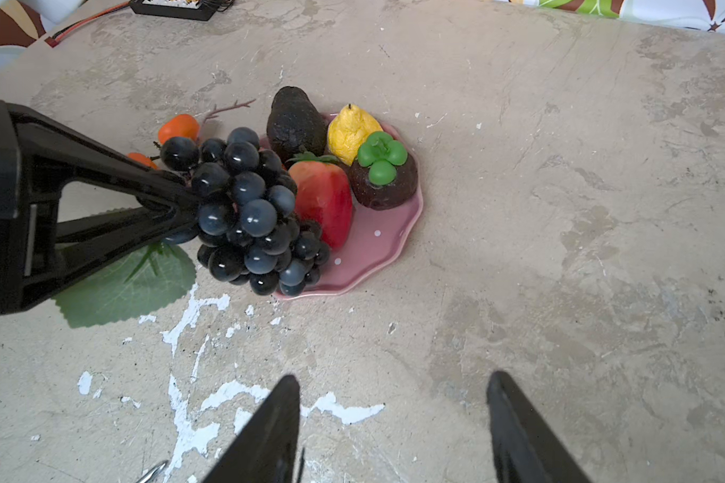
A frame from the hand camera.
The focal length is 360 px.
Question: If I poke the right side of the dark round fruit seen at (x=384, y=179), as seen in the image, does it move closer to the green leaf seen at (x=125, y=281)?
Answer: yes

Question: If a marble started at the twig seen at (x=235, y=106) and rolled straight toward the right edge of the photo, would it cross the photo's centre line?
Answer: yes

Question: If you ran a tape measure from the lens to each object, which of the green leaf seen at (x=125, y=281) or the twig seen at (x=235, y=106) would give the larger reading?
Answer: the twig

